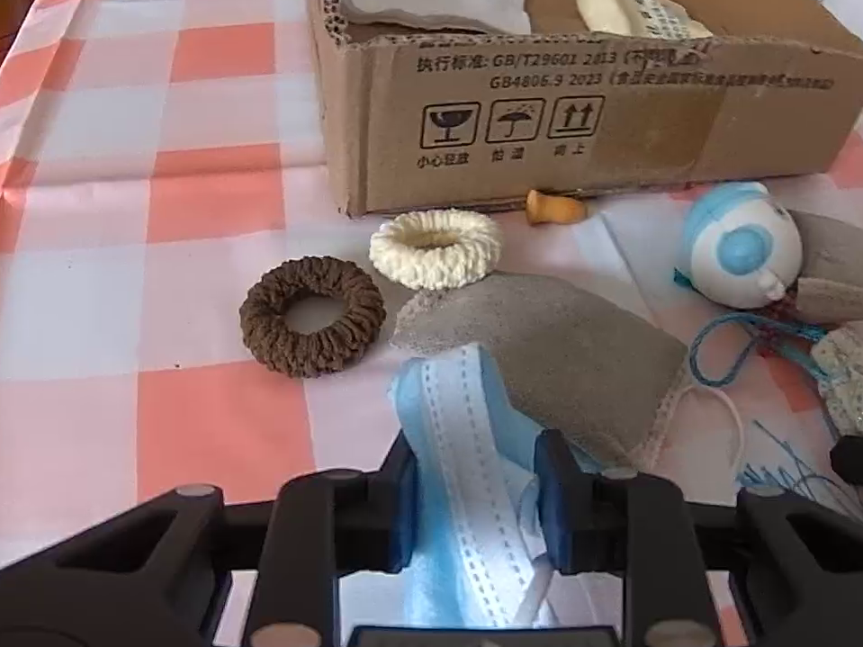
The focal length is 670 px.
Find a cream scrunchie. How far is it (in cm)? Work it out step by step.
Location: (434, 249)
Opposite edges: (369, 251), (501, 251)
Size in pixels = 501 - 369 = 132 px
True size ≈ 4.5 cm
Distance from the camera = focal length × true size / size in pixels = 670 × 4.5 / 132 = 22.8 cm
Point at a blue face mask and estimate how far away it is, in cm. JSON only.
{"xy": [465, 447], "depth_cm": 12.7}
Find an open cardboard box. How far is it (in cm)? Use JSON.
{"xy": [582, 114], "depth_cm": 24.3}
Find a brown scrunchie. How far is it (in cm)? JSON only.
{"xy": [312, 317], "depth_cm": 21.6}
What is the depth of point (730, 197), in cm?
23.3
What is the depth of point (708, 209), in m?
0.236
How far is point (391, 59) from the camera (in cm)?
20.0
